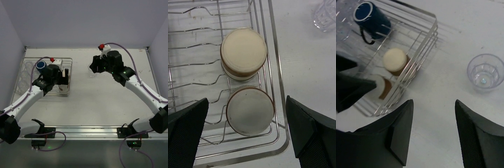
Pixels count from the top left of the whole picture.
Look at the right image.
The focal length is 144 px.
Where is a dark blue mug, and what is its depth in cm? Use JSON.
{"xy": [370, 20], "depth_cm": 42.2}
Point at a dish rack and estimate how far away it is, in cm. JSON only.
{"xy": [432, 27], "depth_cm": 35.5}
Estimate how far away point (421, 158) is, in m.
0.379
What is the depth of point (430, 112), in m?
0.406
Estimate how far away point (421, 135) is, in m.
0.395
